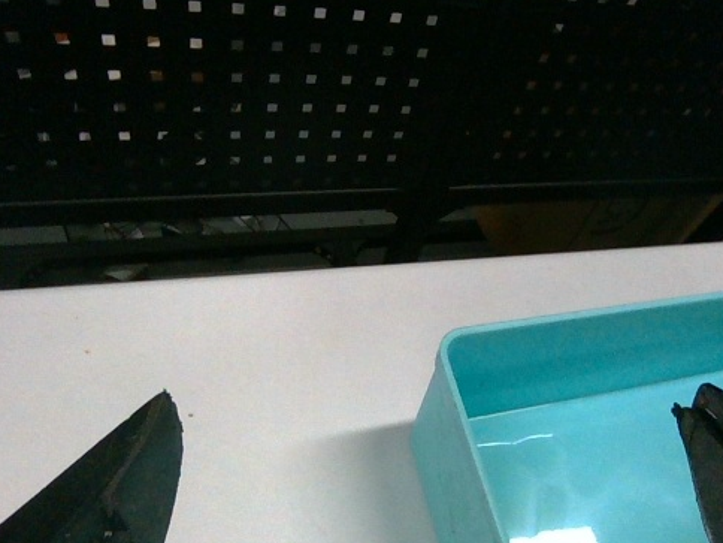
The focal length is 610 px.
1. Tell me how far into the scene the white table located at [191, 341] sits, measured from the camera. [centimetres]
36.8 cm from the camera.
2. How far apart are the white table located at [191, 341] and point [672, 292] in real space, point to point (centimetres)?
~36.3 cm
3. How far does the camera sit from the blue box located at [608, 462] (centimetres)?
Depth: 35.9 cm.
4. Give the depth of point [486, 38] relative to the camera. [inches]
Around 24.6 in.
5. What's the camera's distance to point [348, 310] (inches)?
The camera is 15.8 in from point [348, 310].
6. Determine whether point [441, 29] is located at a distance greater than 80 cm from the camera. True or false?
false
